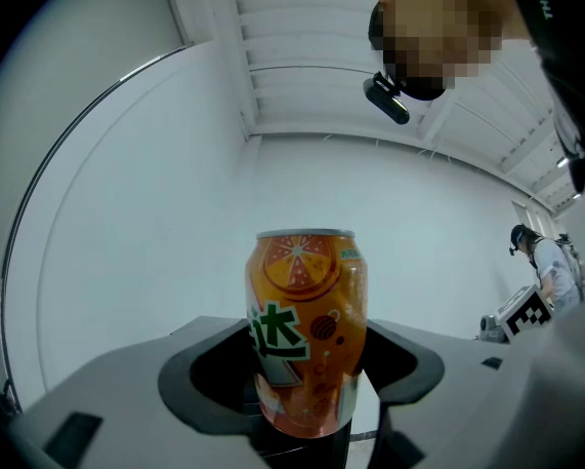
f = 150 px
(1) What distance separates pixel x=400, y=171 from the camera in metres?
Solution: The camera is 1.37 m from pixel x=400, y=171.
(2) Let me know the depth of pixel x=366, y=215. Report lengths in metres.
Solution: 1.23 m, roughly.
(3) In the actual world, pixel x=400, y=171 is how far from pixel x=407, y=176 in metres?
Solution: Somewhere around 0.09 m.
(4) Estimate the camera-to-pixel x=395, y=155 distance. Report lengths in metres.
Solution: I'd estimate 1.45 m.
